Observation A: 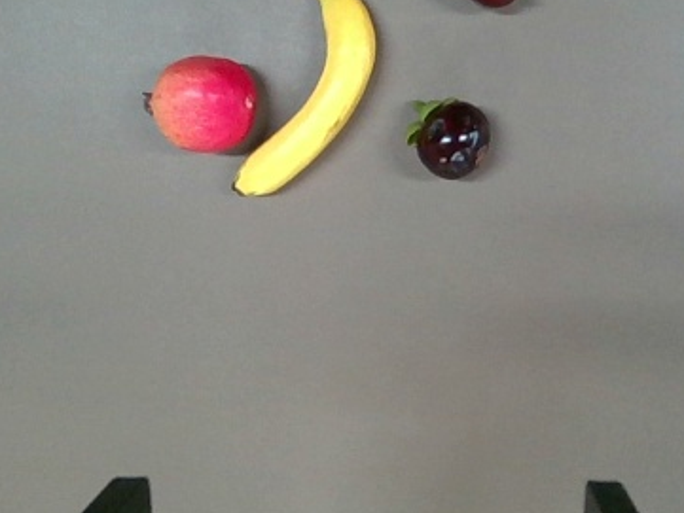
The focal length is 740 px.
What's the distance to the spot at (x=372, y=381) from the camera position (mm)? I'd say 652 millimetres.
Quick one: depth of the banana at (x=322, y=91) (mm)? About 577 millimetres.
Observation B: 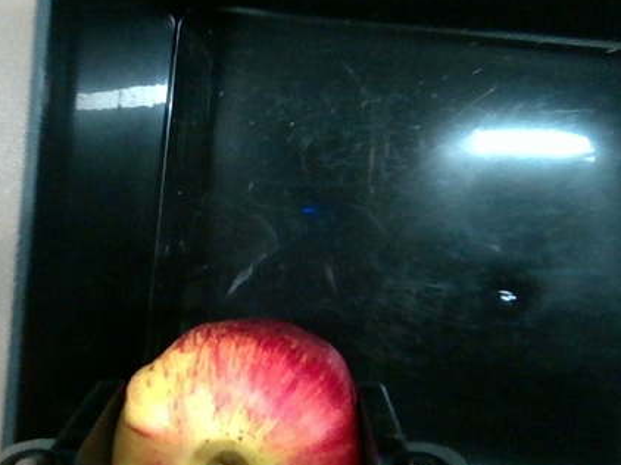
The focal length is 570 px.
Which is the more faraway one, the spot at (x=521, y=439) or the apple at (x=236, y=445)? My answer is the spot at (x=521, y=439).
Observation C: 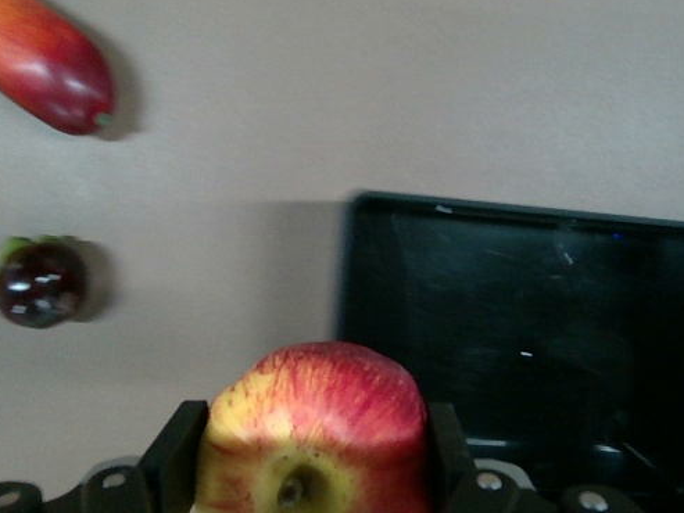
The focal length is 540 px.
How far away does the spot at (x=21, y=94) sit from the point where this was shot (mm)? Roughly 339 millimetres from the viewpoint.
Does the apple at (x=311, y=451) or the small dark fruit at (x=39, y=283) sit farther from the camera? The small dark fruit.
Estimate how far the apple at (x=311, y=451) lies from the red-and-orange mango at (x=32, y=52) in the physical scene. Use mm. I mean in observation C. They're about 320 millimetres apart.
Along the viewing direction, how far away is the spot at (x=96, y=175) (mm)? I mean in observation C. About 395 millimetres from the camera.
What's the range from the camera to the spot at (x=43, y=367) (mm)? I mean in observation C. It's 412 millimetres away.
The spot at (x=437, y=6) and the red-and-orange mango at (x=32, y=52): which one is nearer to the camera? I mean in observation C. The red-and-orange mango at (x=32, y=52), by the look of it.
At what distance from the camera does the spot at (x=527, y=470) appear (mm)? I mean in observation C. I'd say 432 millimetres.
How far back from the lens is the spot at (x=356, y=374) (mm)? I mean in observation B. I'd say 242 millimetres.
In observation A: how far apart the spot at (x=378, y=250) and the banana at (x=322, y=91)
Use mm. It comes to 142 millimetres.
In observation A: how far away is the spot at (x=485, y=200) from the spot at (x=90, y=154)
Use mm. Just about 340 millimetres.
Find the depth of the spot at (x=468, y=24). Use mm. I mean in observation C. I'd say 389 millimetres.
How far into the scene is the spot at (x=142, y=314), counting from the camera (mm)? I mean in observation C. 409 millimetres.
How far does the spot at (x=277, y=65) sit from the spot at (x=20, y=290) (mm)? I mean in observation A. Roughly 306 millimetres.
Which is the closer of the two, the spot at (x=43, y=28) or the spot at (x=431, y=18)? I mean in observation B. The spot at (x=43, y=28), by the look of it.
